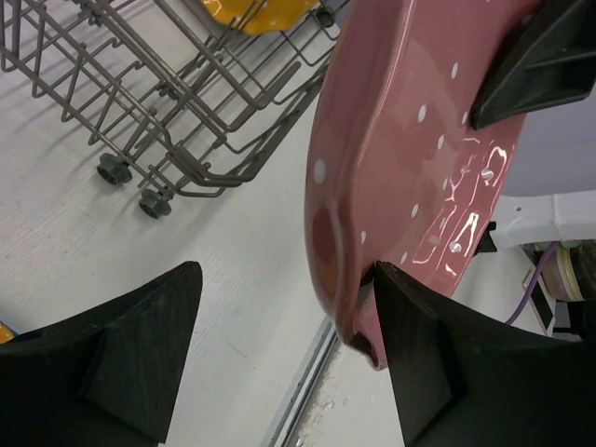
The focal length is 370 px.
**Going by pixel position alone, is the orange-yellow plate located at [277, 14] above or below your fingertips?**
Above.

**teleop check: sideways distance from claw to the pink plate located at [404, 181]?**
Right: 5.0 centimetres.

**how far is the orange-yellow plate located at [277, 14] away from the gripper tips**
42.1 centimetres.

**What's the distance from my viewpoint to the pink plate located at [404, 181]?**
15.4 centimetres.

